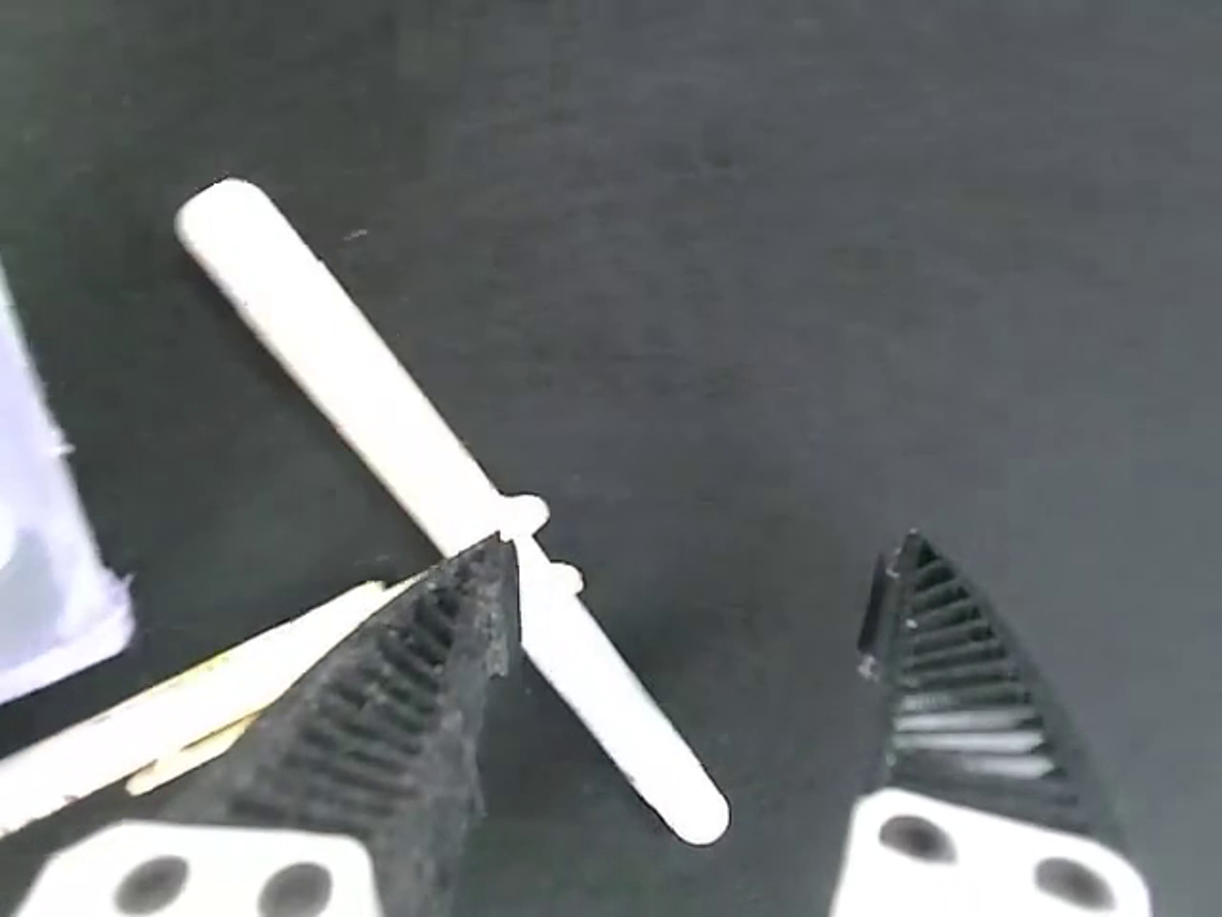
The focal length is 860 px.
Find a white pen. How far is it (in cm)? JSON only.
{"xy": [411, 461], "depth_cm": 15.0}
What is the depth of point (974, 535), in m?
0.197
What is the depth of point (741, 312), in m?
0.170
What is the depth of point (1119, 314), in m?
0.198
